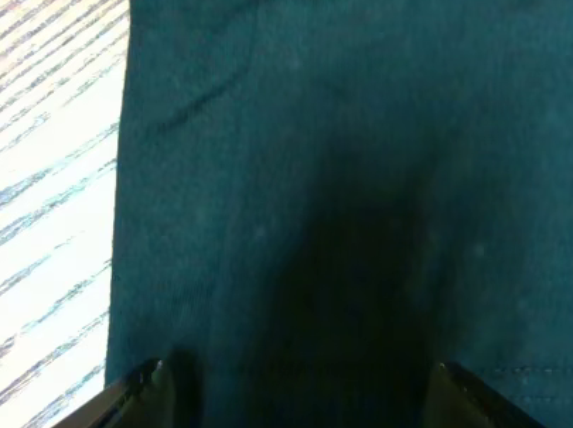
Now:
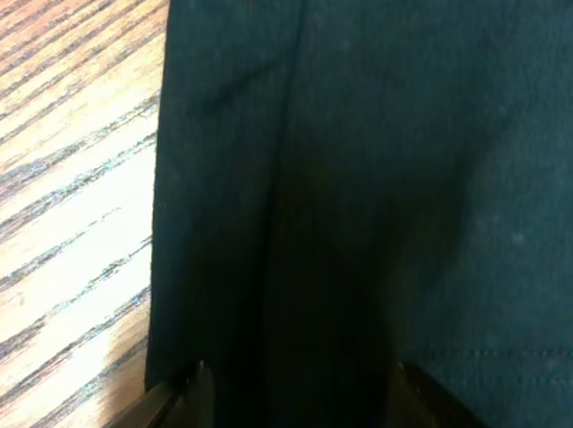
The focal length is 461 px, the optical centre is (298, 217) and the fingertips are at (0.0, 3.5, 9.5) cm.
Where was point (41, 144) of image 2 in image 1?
[11, 173]
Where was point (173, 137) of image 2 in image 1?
[131, 161]
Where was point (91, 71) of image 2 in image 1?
[55, 102]
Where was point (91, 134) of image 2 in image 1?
[56, 162]
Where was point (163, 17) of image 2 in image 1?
[122, 48]
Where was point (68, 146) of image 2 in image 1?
[35, 173]
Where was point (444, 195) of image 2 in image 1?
[397, 212]
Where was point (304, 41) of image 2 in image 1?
[256, 63]
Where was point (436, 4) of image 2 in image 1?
[381, 19]
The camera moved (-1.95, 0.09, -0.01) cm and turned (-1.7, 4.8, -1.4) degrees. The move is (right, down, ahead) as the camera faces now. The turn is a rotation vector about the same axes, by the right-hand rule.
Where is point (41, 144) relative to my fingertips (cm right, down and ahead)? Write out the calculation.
In image 1: (11, 173)
Lens distortion: small
With the camera's turn undone = (11, 173) rotated by (1.7, -4.8, 1.4) degrees = (-45, 148)
Parallax in x = -45 - 41 = -86 px
Pixels from centre = -45 - 298 = -343 px
Depth = (focal length × move right - pixels from centre × move ahead) / parallax = (461 × (-1.95) - (-343) × (-0.01)) / (-86) = (-898.95 - 3.43) / (-86) = -902.38 / (-86) = 10.5 cm
Right of the camera = (x - centre x) × depth / focal length = (41 - 298) × 10.5 / 461 = -5.9 cm
Down from the camera = (y - centre y) × depth / focal length = (144 - 217) × 10.5 / 461 = -1.7 cm
Offset = (right, down, depth) - fingertips = (-5.9, -1.7, 10.5) - (0.0, 3.5, 9.5) = (-5.9, -5.2, 1.0) cm
Between the fingers? no
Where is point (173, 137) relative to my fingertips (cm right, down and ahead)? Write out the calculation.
In image 1: (131, 161)
Lens distortion: small
With the camera's turn undone = (131, 161) rotated by (1.7, -4.8, 1.4) degrees = (87, 140)
Parallax in x = 87 - 173 = -86 px
Pixels from centre = 87 - 298 = -211 px
Depth = (focal length × move right - pixels from centre × move ahead) / parallax = (461 × (-1.95) - (-211) × (-0.01)) / (-86) = (-898.95 - 2.11) / (-86) = -901.06 / (-86) = 10.5 cm
Right of the camera = (x - centre x) × depth / focal length = (173 - 298) × 10.5 / 461 = -2.8 cm
Down from the camera = (y - centre y) × depth / focal length = (137 - 217) × 10.5 / 461 = -1.8 cm
Offset = (right, down, depth) - fingertips = (-2.8, -1.8, 10.5) - (0.0, 3.5, 9.5) = (-2.8, -5.3, 1.0) cm
Between the fingers? no
